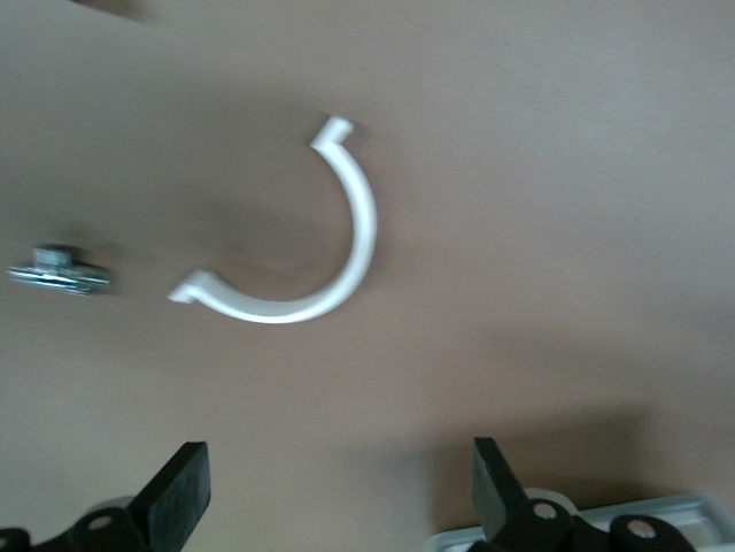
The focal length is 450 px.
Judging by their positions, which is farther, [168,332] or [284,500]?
[284,500]

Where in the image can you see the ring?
(363, 230)

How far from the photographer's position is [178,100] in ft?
1.034

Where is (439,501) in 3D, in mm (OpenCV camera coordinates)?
(70, 226, 454)

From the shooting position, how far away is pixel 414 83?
0.993 feet

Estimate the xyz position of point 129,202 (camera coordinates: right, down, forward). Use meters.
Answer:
(-0.190, -0.061, 0.347)

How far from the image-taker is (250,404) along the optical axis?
1.370ft

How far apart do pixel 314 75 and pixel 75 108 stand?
6.99 inches

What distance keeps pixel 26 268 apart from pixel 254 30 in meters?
0.268

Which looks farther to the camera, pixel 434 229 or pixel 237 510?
pixel 237 510

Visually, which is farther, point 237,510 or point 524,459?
point 237,510

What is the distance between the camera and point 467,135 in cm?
31.4

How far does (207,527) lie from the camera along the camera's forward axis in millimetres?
487

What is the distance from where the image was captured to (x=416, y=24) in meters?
0.289

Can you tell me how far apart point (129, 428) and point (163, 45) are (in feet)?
1.147

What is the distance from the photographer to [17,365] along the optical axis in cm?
41.4

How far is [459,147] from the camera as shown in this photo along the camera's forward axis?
318 millimetres

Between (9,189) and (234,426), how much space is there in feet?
0.898
